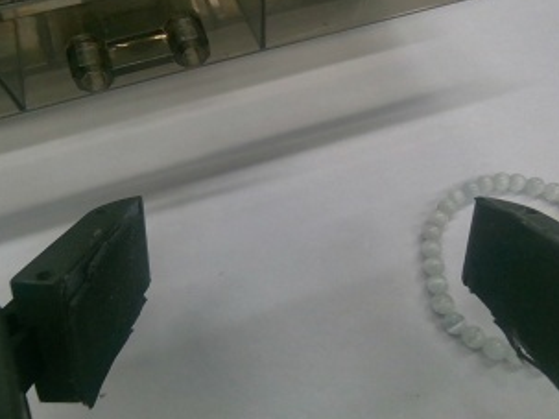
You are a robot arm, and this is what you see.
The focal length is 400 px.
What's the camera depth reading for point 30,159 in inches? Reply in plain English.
Roughly 5.6 inches.
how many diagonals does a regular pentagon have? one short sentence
A regular pentagon has five diagonals.
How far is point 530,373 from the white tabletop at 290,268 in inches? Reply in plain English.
Looks like 2.8 inches.
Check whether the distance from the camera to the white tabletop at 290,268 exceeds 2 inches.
Yes
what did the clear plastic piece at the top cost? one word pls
Unknown
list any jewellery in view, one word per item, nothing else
Bracelet
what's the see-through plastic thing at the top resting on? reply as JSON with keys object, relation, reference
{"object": "see-through plastic thing", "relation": "on", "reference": "white surface"}
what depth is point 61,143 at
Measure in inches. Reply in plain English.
It's roughly 5.7 inches from the lens.
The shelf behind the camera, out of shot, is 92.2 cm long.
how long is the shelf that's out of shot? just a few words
It's 92.2 cm long
